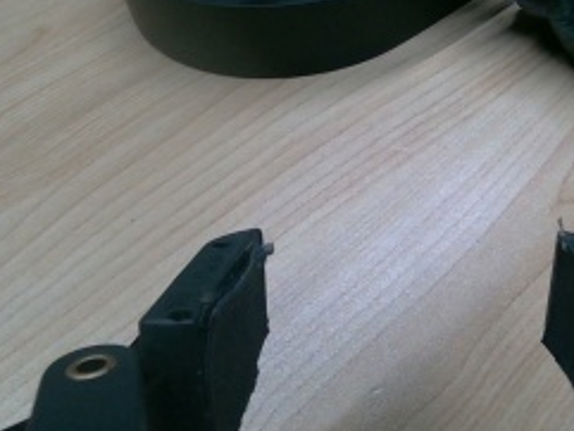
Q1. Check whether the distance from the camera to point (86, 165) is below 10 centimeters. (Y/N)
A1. N.

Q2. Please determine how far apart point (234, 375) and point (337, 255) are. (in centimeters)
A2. The distance is about 7.8 centimeters.

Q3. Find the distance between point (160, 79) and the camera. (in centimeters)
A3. It's about 22.0 centimeters away.

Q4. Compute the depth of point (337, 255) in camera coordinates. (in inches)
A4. About 6.1 inches.

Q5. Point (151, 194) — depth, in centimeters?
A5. It's roughly 18.2 centimeters from the lens.

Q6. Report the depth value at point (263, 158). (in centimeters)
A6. Looks like 18.5 centimeters.

